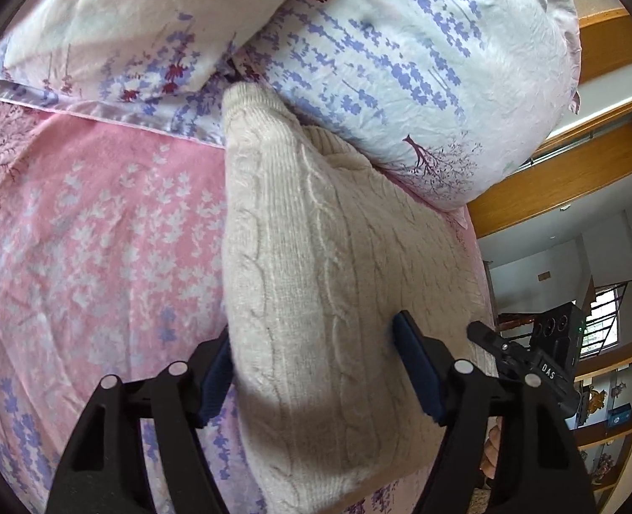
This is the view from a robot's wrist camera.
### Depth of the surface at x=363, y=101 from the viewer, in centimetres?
Around 15 centimetres

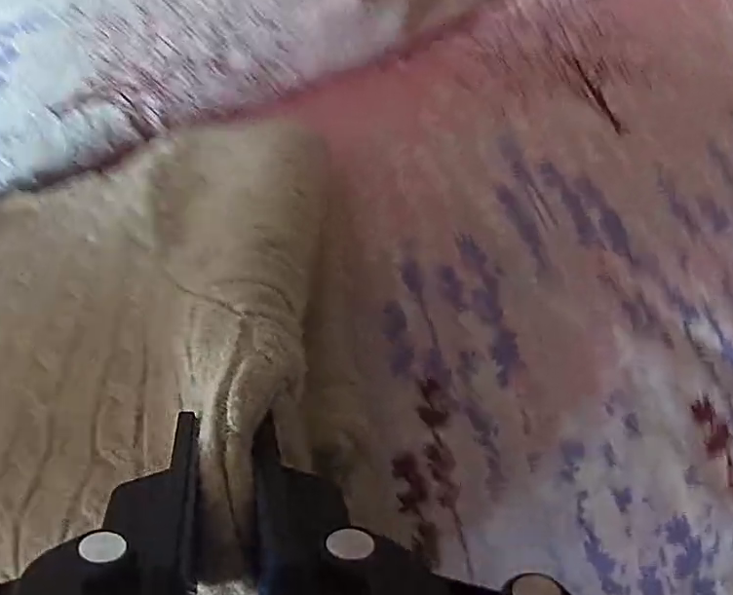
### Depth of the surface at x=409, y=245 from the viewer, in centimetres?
Around 23 centimetres

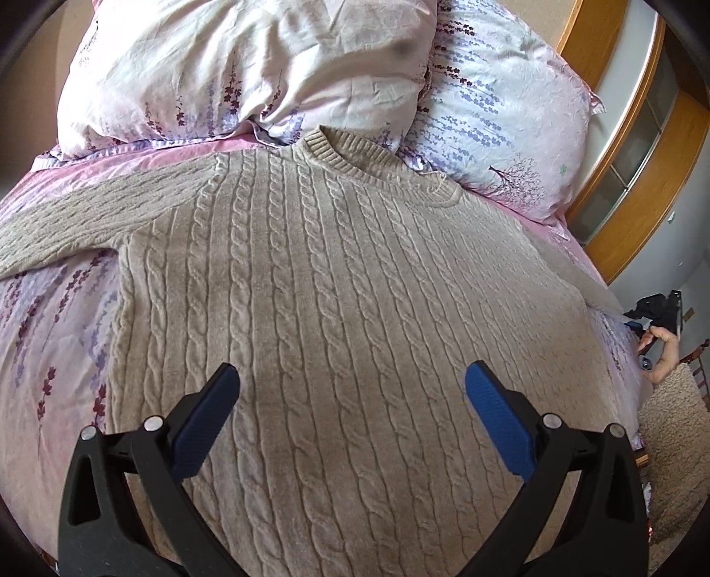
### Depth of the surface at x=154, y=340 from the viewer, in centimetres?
Around 12 centimetres

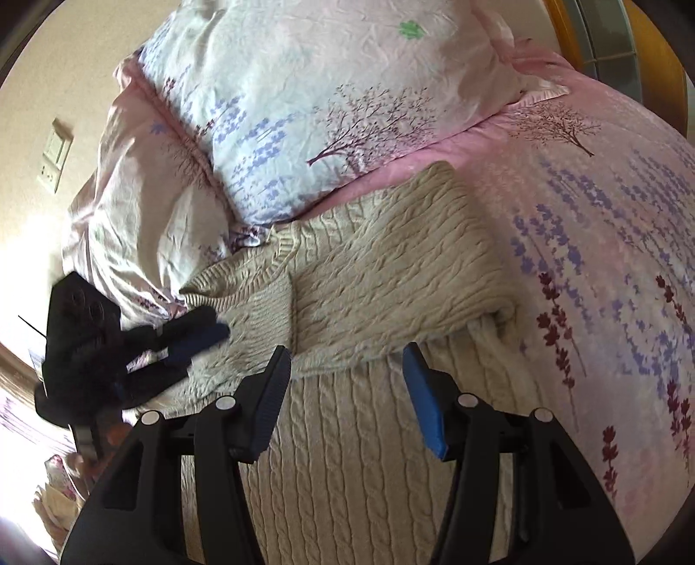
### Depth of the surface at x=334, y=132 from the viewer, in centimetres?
Around 23 centimetres

